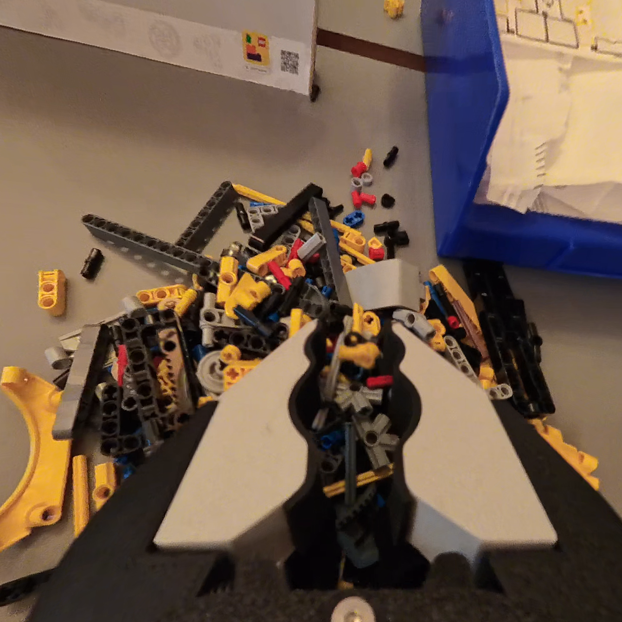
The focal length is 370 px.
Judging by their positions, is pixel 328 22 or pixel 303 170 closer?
pixel 303 170

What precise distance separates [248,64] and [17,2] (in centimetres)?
13.7

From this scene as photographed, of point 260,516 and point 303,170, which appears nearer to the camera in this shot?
point 260,516

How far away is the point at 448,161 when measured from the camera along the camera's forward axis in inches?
8.67

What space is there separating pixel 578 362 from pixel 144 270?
0.834ft

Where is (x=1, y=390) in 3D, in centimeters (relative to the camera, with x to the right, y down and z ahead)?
(-13.6, 3.8, 18.4)

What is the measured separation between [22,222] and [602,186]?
0.30 m

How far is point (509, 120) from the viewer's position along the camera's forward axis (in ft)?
0.68

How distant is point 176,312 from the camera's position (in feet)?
0.62

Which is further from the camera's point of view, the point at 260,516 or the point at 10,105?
the point at 10,105

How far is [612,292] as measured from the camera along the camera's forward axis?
0.23 meters

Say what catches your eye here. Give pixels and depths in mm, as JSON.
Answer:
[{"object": "yellow arch", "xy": [30, 463], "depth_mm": 165}, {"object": "blue bin", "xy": [464, 136], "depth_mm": 190}, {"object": "flat box", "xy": [156, 1], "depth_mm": 273}]

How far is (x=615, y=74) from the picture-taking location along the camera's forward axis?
0.765 ft

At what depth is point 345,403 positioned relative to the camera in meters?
0.15

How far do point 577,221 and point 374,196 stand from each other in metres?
0.12

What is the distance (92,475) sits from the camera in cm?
16.8

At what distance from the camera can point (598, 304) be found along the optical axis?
0.739 feet

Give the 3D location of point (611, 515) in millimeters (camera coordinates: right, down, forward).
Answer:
(54, 36, 55)
